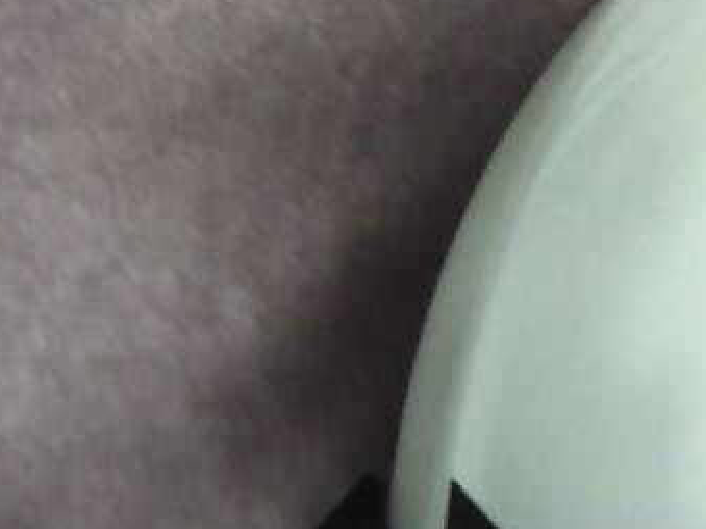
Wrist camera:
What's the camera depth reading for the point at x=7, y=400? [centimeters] Around 14.7 centimeters
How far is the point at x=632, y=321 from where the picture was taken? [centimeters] Around 15.4 centimeters
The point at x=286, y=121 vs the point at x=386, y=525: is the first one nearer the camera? No
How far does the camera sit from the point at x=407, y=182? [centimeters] Around 16.0 centimeters
